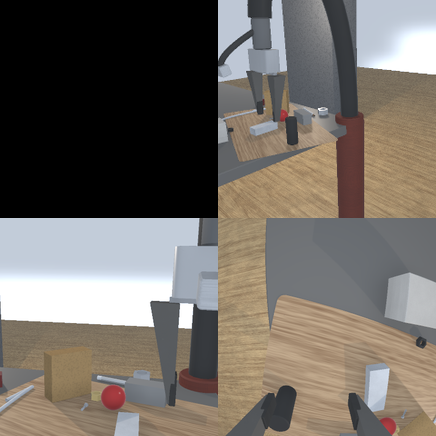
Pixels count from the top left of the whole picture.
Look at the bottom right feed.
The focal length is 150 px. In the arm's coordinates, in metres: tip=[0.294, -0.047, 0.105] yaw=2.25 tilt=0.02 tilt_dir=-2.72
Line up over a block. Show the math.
Block: pixel (376, 386)
Going straight down, the gripper lands at: (313, 369)
Offset right in the image ~ 0.088 m
Offset up in the image ~ -0.021 m
Image right, in the arm's axes = (cos(yaw), sin(yaw)) = (cos(2.25), sin(2.25)) = (-0.628, 0.778)
Image up, in the arm's axes = (-sin(yaw), cos(yaw)) = (-0.778, -0.628)
Move = offset right * image right + offset up * image up = 0.088 * (-0.628, 0.778) + (-0.021) * (-0.778, -0.628) = (-0.039, 0.082) m
New position = tip + move = (0.294, -0.047) + (-0.039, 0.082) = (0.255, 0.035) m
Length of the move = sqrt((-0.039)**2 + 0.082**2) = 0.091 m
Lined up to begin with (within 0.02 m)? 0.091 >= 0.02, so no
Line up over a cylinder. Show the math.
Cylinder: pixel (283, 409)
Going straight down, the gripper lands at: (313, 369)
Offset right in the image ~ -0.036 m
Offset up in the image ~ -0.027 m
Image right, in the arm's axes = (cos(yaw), sin(yaw)) = (cos(2.25), sin(2.25)) = (-0.628, 0.778)
Image up, in the arm's axes = (-sin(yaw), cos(yaw)) = (-0.778, -0.628)
Move = offset right * image right + offset up * image up = -0.036 * (-0.628, 0.778) + (-0.027) * (-0.778, -0.628) = (0.044, -0.011) m
New position = tip + move = (0.294, -0.047) + (0.044, -0.011) = (0.338, -0.058) m
Length of the move = sqrt(0.044**2 + (-0.011)**2) = 0.045 m
Lined up to begin with (within 0.02 m)? 0.045 >= 0.02, so no
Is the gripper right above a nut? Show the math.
Nut: pixel (422, 343)
Going straight down, the gripper lands at: (313, 369)
Offset right in the image ~ 0.172 m
Offset up in the image ~ 0.036 m
Image right, in the arm's axes = (cos(yaw), sin(yaw)) = (cos(2.25), sin(2.25)) = (-0.628, 0.778)
Image up, in the arm's axes = (-sin(yaw), cos(yaw)) = (-0.778, -0.628)
Move = offset right * image right + offset up * image up = 0.172 * (-0.628, 0.778) + 0.036 * (-0.778, -0.628) = (-0.136, 0.111) m
New position = tip + move = (0.294, -0.047) + (-0.136, 0.111) = (0.158, 0.064) m
Length of the move = sqrt((-0.136)**2 + 0.111**2) = 0.176 m
Lined up (within 0.02 m)? 0.176 >= 0.02, so no
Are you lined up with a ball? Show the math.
Ball: pixel (389, 424)
Going straight down, the gripper lands at: (313, 369)
Offset right in the image ~ 0.124 m
Offset up in the image ~ -0.099 m
Image right, in the arm's axes = (cos(yaw), sin(yaw)) = (cos(2.25), sin(2.25)) = (-0.628, 0.778)
Image up, in the arm's axes = (-sin(yaw), cos(yaw)) = (-0.778, -0.628)
Move = offset right * image right + offset up * image up = 0.124 * (-0.628, 0.778) + (-0.099) * (-0.778, -0.628) = (-0.001, 0.159) m
New position = tip + move = (0.294, -0.047) + (-0.001, 0.159) = (0.293, 0.112) m
Length of the move = sqrt((-0.001)**2 + 0.159**2) = 0.159 m
Lined up (within 0.02 m)? 0.159 >= 0.02, so no
